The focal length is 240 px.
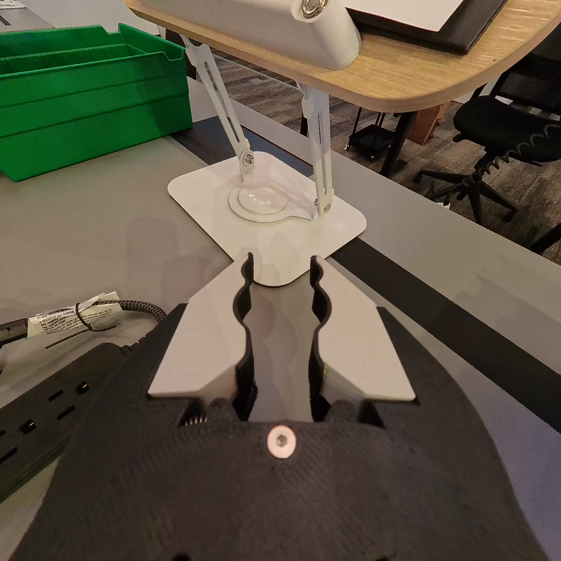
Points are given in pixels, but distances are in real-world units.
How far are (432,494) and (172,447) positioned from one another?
1.99 inches

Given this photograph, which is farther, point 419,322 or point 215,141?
point 215,141

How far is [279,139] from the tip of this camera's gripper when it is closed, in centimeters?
34.6

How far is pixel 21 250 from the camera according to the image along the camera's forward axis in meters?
0.240

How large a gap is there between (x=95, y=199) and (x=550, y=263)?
1.764 ft

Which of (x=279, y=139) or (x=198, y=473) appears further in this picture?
(x=279, y=139)

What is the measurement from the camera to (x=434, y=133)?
2.295m

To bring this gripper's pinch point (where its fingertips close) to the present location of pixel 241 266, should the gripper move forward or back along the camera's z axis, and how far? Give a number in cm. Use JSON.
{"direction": "back", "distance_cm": 3.4}

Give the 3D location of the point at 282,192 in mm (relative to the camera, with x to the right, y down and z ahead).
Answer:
(3, -111, 298)

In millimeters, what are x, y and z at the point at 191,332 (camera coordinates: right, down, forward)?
(-30, 18, 80)

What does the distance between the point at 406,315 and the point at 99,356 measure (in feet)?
0.800

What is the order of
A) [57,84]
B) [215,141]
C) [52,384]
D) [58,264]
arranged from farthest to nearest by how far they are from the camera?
[215,141] → [57,84] → [58,264] → [52,384]

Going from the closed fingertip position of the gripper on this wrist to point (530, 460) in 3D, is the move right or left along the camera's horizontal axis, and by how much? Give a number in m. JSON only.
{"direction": "right", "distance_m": 0.165}

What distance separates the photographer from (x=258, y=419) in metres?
0.164

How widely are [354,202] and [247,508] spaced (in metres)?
0.324

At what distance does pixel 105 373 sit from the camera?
0.499 ft

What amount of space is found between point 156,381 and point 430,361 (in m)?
0.081

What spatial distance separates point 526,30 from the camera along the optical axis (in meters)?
0.080

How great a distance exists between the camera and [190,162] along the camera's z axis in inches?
13.86

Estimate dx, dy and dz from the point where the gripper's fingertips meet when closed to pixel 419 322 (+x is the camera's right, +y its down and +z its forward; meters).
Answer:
(0.125, 0.053, 0.060)

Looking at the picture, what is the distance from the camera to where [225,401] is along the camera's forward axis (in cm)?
6.0

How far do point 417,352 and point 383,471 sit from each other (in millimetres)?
40

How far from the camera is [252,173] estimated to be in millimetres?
328

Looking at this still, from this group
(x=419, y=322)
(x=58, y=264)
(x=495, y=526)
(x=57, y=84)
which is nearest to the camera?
(x=495, y=526)

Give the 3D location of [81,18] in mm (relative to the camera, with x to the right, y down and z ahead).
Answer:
(-2761, -3641, 3268)

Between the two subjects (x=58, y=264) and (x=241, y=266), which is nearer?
(x=241, y=266)

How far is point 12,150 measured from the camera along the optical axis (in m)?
0.281
